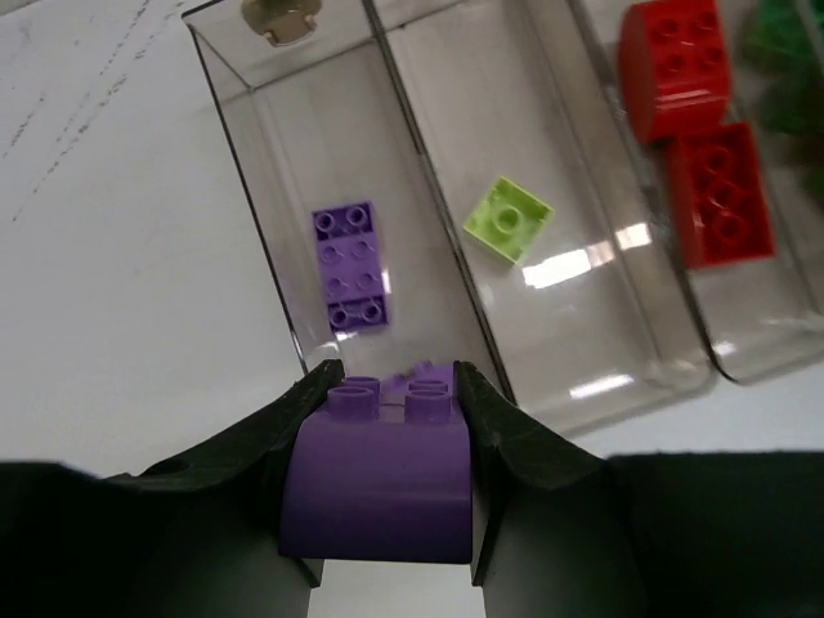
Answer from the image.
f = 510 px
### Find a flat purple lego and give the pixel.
(348, 264)

